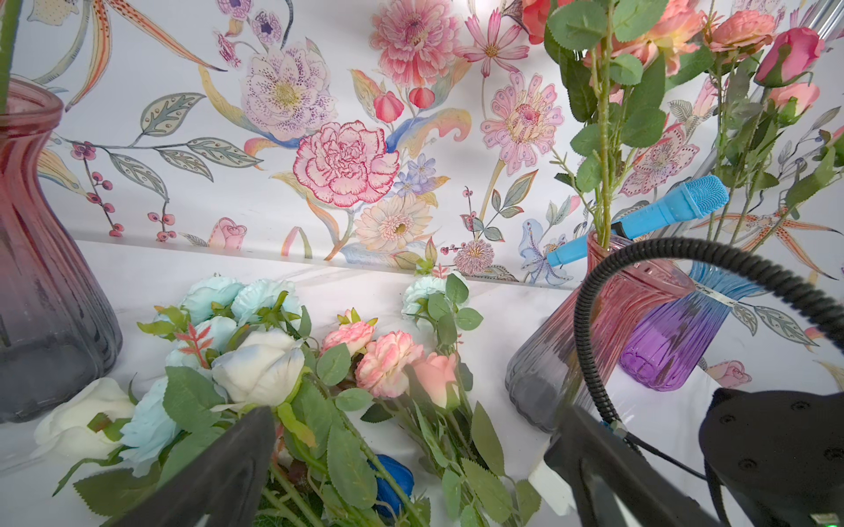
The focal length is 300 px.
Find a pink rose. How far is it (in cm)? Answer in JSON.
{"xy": [344, 165], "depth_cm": 46.2}
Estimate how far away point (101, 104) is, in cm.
35.7
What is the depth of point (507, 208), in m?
0.582
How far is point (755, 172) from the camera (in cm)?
44.9
